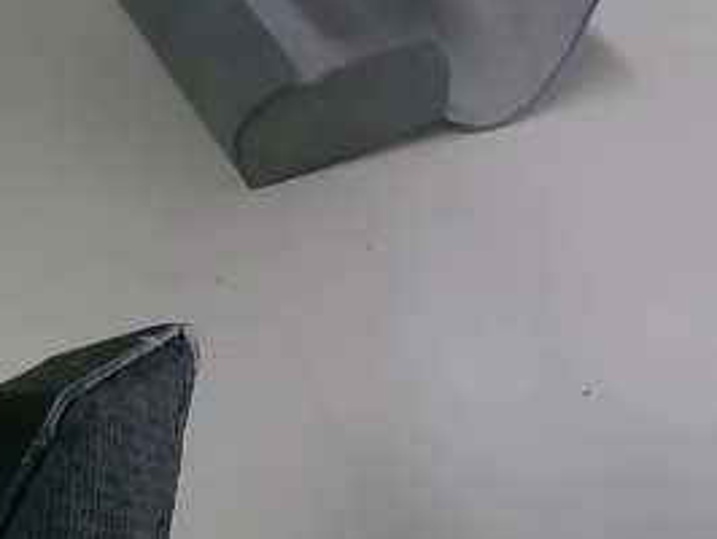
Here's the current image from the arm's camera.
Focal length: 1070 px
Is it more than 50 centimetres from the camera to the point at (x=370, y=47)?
nope
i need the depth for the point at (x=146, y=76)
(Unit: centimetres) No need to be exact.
The depth is 29 centimetres.
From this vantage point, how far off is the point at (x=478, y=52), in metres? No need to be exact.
I'd say 0.31 metres.
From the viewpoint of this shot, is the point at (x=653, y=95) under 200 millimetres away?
nope
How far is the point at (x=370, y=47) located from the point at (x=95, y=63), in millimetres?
The distance is about 79 millimetres.
